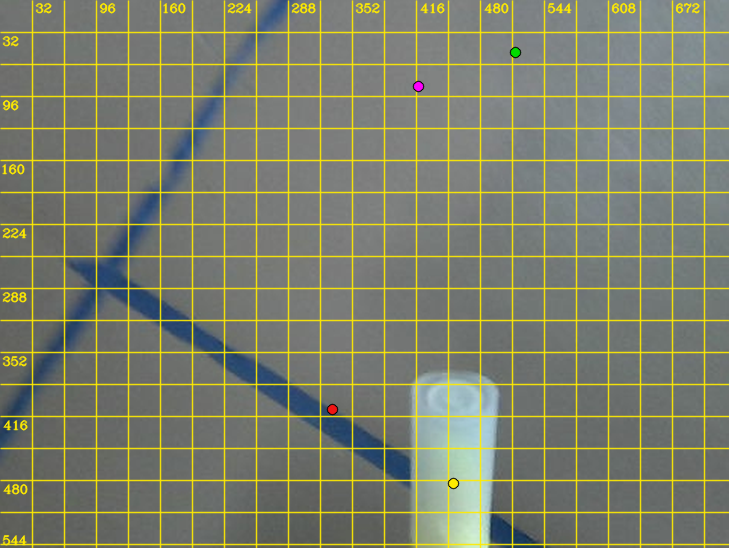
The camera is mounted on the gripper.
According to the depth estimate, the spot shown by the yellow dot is 129 millimeters from the camera.
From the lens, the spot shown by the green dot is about 310 millimeters away.
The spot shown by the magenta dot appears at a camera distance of 311 millimeters.
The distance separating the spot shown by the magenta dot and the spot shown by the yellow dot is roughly 220 millimeters.
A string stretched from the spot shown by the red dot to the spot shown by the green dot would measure 177 millimeters.
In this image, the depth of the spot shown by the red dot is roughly 295 millimeters.
